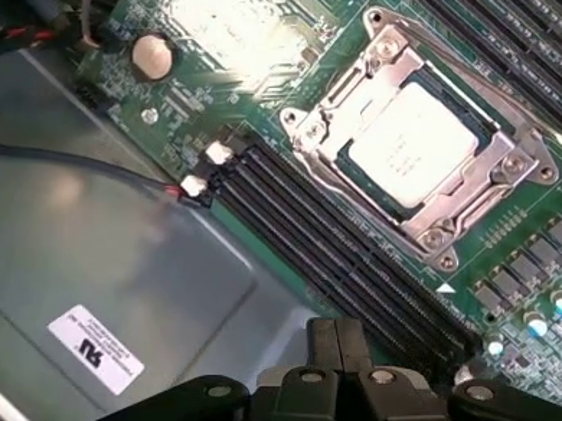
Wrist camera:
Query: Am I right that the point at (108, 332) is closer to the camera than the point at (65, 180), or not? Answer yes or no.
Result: Yes
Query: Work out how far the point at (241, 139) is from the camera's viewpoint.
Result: 24.2cm
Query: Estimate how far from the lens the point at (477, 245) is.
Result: 24.4cm
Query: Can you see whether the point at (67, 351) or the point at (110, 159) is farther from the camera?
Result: The point at (110, 159)
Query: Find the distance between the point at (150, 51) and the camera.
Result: 25.6cm
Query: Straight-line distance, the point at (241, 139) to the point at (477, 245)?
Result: 11.2cm
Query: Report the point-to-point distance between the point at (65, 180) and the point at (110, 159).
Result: 3.5cm
